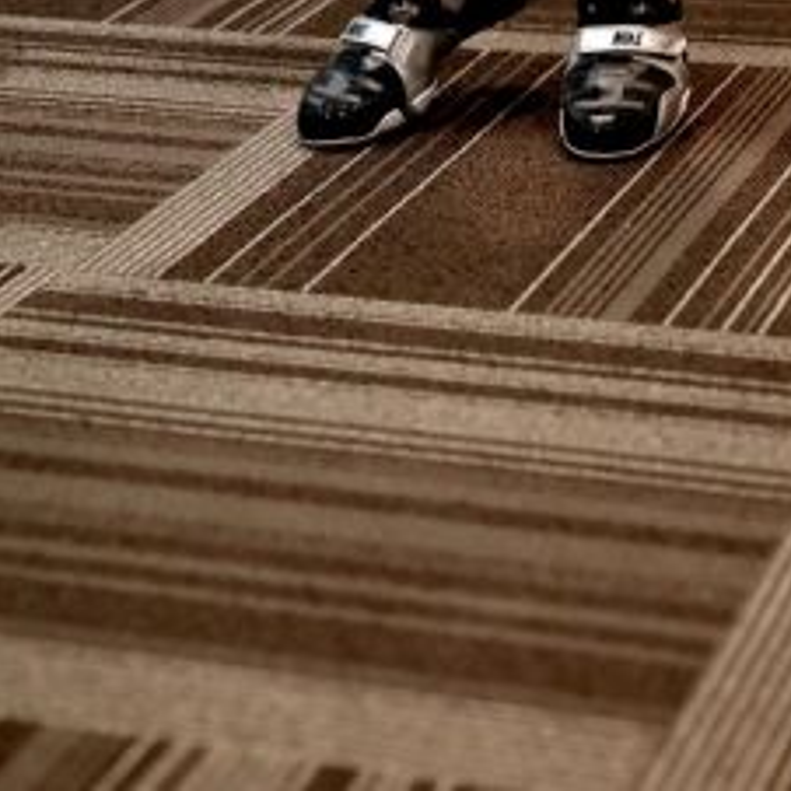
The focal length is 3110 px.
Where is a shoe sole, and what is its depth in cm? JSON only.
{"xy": [425, 96], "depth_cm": 248.3}
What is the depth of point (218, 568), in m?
1.961
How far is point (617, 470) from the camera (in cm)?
202.4
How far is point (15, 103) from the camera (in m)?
2.608
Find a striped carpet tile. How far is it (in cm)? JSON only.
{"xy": [635, 232], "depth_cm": 229.4}
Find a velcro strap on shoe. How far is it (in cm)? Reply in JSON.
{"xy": [404, 47], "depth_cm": 246.8}
